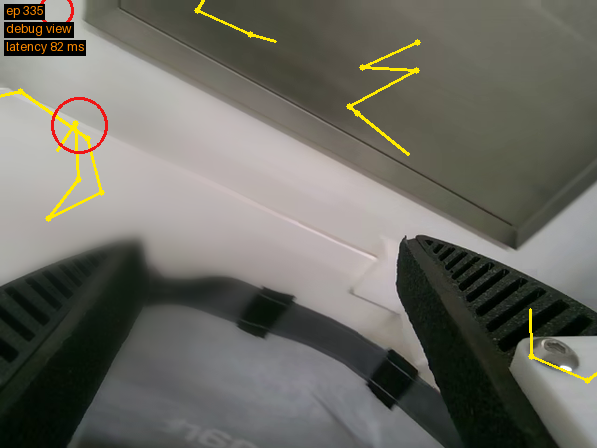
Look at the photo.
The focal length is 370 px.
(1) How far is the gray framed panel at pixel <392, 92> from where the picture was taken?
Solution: About 41.5 cm.
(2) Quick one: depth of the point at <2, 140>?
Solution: It's roughly 30.0 cm from the lens.
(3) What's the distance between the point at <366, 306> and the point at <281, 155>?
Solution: It comes to 21.9 cm.
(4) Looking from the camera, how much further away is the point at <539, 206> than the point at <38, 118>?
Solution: 21.8 cm.
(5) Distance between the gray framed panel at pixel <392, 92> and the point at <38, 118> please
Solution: About 34.4 cm.
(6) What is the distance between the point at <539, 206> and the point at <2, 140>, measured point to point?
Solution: About 61.9 cm, straight-line.
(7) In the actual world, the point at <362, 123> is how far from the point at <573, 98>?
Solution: Looks like 23.0 cm.
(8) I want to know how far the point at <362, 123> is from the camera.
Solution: About 44.3 cm.
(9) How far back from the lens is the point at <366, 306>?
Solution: About 43.6 cm from the camera.
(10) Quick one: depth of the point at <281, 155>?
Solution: About 48.1 cm.
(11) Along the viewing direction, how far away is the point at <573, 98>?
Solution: Looks like 40.1 cm.
